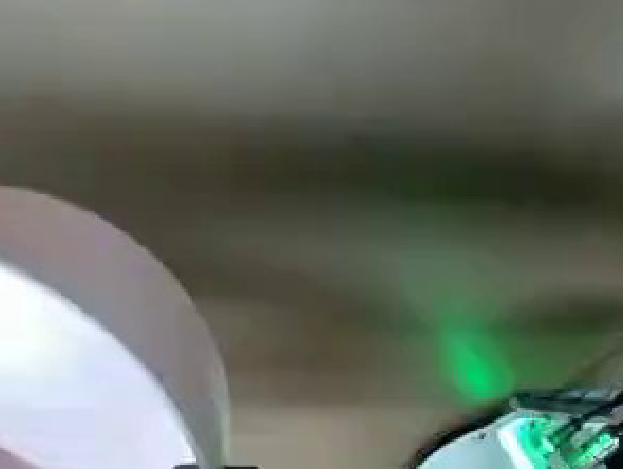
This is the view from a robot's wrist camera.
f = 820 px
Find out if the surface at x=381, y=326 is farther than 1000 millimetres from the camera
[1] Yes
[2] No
2
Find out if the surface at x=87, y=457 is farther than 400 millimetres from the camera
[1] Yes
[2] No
2
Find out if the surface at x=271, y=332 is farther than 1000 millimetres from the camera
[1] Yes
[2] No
2
